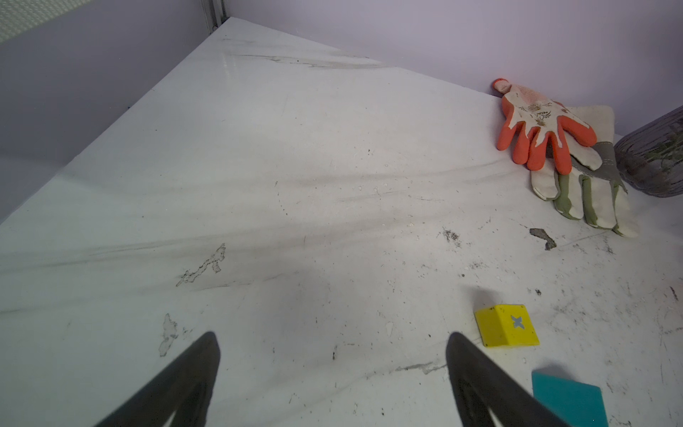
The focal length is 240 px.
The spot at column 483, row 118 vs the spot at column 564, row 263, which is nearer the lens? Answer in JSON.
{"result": "spot at column 564, row 263"}
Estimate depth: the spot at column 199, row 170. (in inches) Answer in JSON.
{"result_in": 10.4}
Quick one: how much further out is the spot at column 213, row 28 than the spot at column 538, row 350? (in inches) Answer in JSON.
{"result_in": 9.5}
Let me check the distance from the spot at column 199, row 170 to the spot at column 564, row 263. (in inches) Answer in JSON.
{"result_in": 16.7}
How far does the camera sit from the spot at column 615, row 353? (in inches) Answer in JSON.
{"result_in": 9.1}
